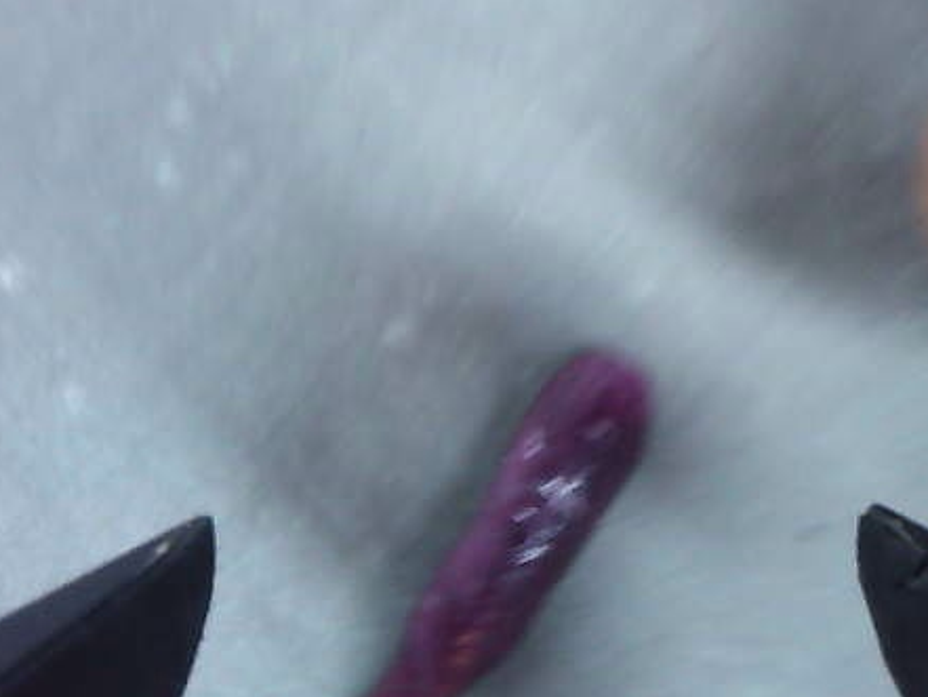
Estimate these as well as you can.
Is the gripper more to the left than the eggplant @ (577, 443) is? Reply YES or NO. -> YES
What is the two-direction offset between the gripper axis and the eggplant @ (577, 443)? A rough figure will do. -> right: 1 centimetre, down: 7 centimetres
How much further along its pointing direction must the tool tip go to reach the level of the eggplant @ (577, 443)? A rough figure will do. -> approx. 18 centimetres
